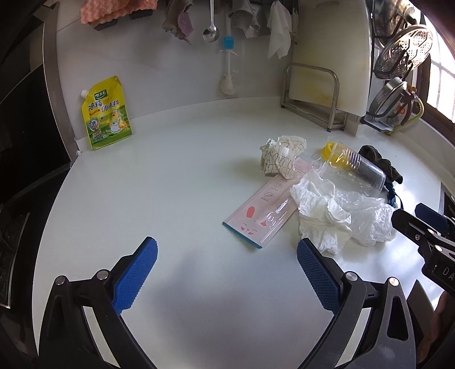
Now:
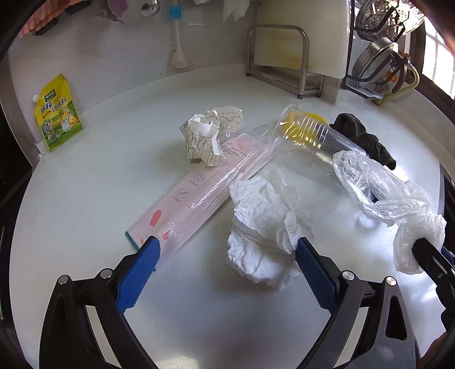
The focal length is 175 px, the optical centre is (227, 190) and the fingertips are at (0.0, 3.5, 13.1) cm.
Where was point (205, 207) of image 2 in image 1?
[291, 205]
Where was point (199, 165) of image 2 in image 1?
[274, 177]
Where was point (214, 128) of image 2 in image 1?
[289, 151]
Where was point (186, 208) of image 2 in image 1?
[274, 205]
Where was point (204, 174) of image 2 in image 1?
[281, 184]
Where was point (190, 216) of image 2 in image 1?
[283, 210]
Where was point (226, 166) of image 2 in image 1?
[295, 179]
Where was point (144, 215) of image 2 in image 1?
[237, 211]
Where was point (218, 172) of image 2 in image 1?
[293, 183]
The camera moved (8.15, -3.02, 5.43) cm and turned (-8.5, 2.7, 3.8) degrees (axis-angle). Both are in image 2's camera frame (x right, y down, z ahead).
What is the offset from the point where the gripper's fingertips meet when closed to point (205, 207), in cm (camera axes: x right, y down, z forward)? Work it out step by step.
Same point in image 1: (291, 205)
Lens distortion: small
Corrected for the turn = (291, 205) rotated by (8.5, -2.7, -3.8) degrees = (282, 175)
Shift in x = 282 − 205 = 77 px
Pixels from centre = 282 − 227 = 55 px
Depth = (focal length × move right − pixels from centre × move ahead) ÷ shift = (175 × 8.15 − 55 × 5.43) ÷ 77 = (1426.25 − 298.65) ÷ 77 = 1127.6 ÷ 77 = 14.6 cm
Right of the camera = (x − centre x) × depth ÷ focal length = (205 − 227) × 14.6 ÷ 175 = -1.8 cm
Down from the camera = (y − centre y) × depth ÷ focal length = (207 − 190) × 14.6 ÷ 175 = 1.4 cm
From the fingertips = (right, down, depth) − fingertips = (-1.8, 1.4, 14.6) − (0.0, 3.5, 13.1) = (-1.8, -2.1, 1.5) cm
If I closed now, would that point be between the fingertips? no
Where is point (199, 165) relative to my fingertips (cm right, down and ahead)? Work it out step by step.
Same point in image 1: (274, 177)
Lens distortion: small
Corrected for the turn = (274, 177) rotated by (8.5, -2.7, -3.8) degrees = (264, 148)
Shift in x = 264 − 199 = 65 px
Pixels from centre = 264 − 227 = 37 px
Depth = (focal length × move right − pixels from centre × move ahead) ÷ shift = (175 × 8.15 − 37 × 5.43) ÷ 65 = (1426.25 − 200.91) ÷ 65 = 1225.34 ÷ 65 = 18.9 cm
Right of the camera = (x − centre x) × depth ÷ focal length = (199 − 227) × 18.9 ÷ 175 = -3.0 cm
Down from the camera = (y − centre y) × depth ÷ focal length = (165 − 190) × 18.9 ÷ 175 = -2.7 cm
From the fingertips = (right, down, depth) − fingertips = (-3.0, -2.7, 18.9) − (0.0, 3.5, 13.1) = (-3.0, -6.2, 5.8) cm
If I closed now, would that point be between the fingertips? no
